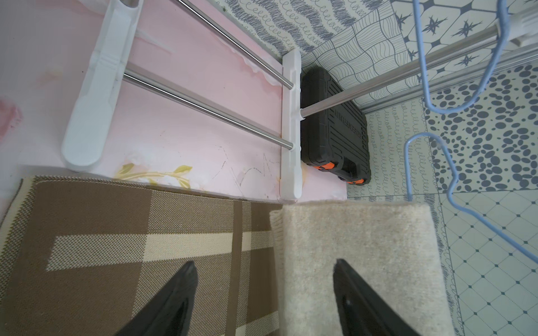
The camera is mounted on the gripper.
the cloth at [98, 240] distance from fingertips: 0.231 m
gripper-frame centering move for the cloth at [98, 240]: left 0.193 m; down 0.084 m
